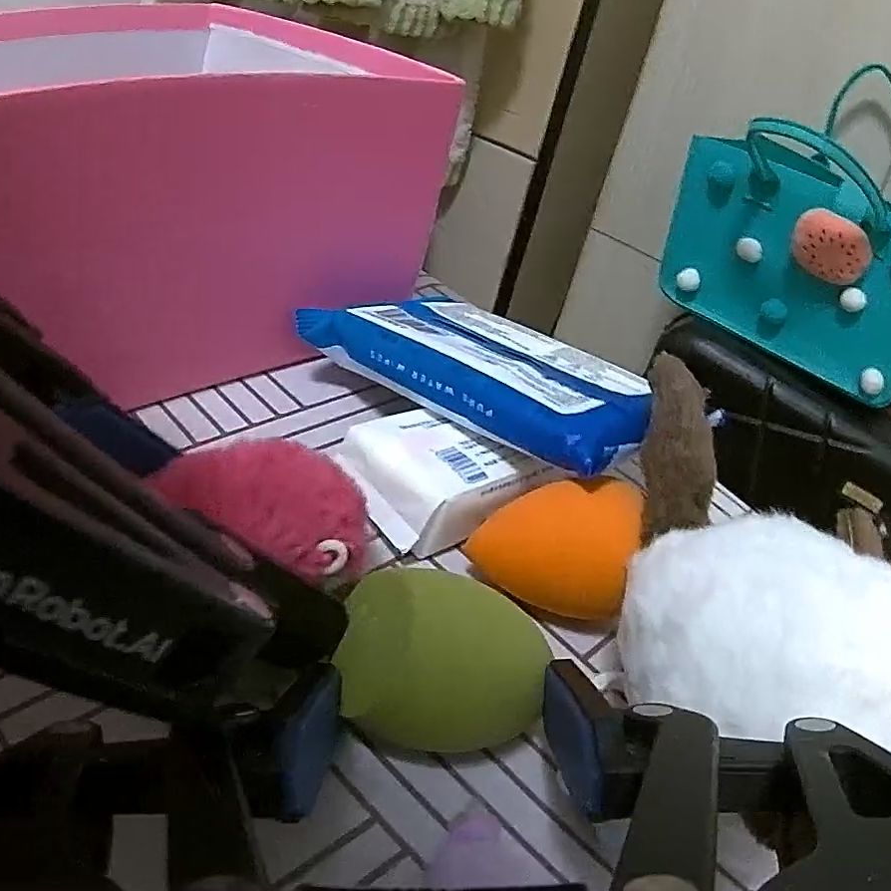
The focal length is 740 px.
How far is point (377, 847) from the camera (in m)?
0.14
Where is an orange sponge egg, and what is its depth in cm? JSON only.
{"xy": [558, 548], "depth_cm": 18.6}
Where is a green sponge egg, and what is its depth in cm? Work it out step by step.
Pixel: (442, 661)
Opposite edges: (425, 750), (456, 575)
Size in the image = √((456 − 425)² + (750 − 575)²) = 178 px
Real size ≈ 3.7 cm
Distance = focal length × real size / size in the image = 740 × 3.7 / 178 = 15.4 cm
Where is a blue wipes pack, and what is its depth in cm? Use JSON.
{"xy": [497, 378], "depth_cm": 20.5}
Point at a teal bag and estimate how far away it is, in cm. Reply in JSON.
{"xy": [790, 252], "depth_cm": 64.3}
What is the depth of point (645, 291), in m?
0.95
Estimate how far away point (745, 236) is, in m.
0.67
